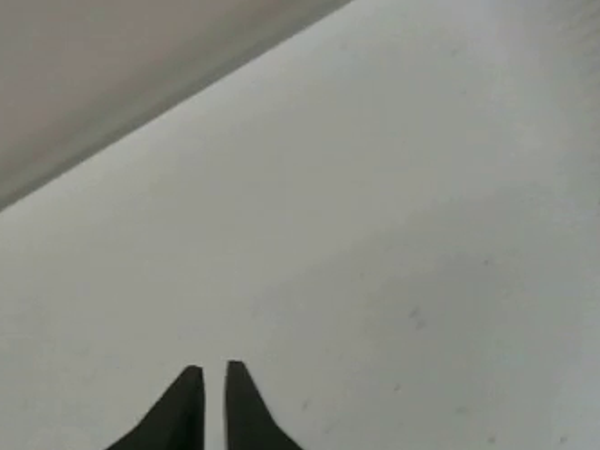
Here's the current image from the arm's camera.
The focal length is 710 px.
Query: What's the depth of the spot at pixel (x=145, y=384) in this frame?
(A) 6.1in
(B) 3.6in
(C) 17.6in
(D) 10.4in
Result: C
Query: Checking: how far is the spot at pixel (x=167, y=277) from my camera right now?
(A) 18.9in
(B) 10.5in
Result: A
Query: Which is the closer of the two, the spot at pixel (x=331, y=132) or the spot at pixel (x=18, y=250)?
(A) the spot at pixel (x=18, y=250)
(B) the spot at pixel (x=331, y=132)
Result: B
